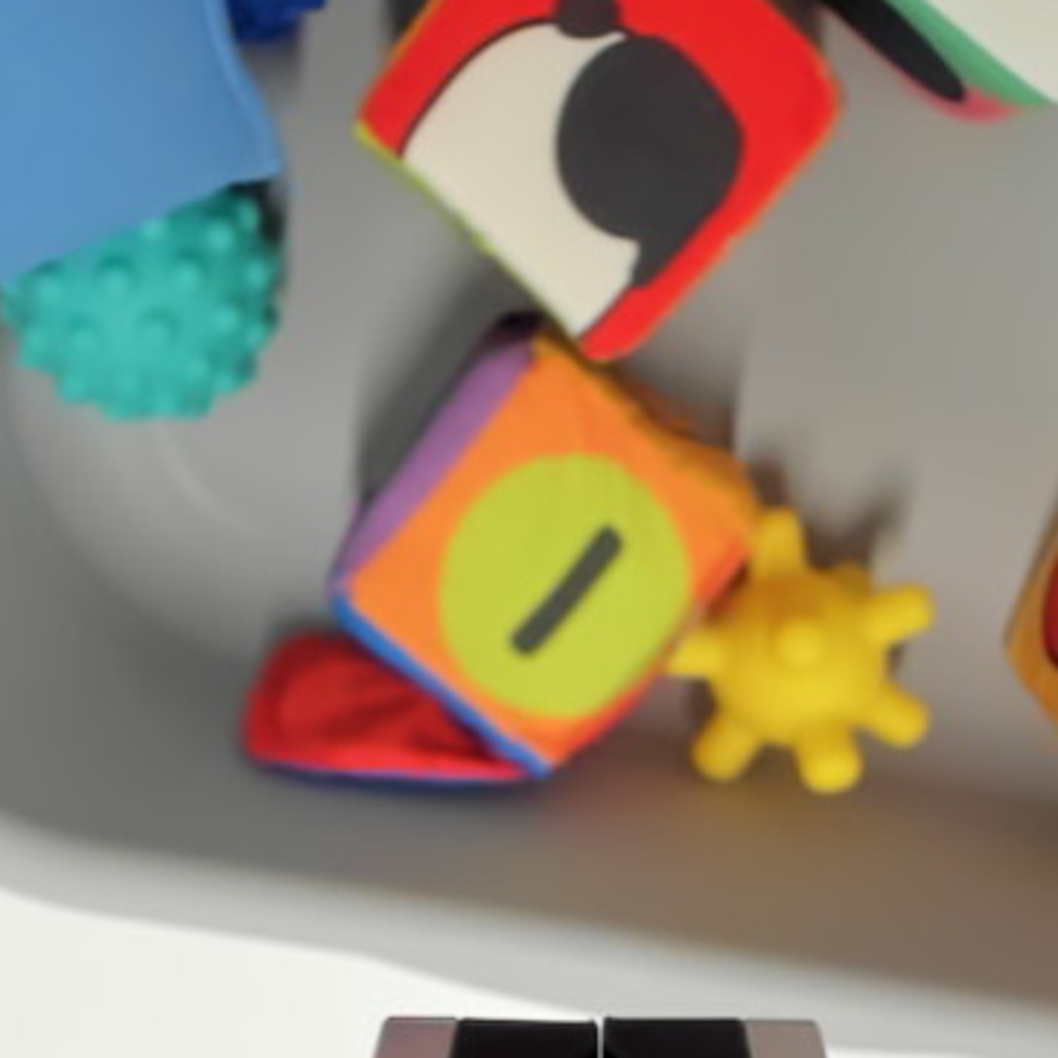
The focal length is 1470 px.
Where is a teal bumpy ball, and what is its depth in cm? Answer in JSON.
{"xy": [150, 324], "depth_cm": 34.6}
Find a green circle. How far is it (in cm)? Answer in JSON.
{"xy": [566, 581], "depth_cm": 35.4}
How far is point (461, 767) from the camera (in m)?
0.367
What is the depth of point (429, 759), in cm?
36.7
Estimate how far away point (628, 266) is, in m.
0.325
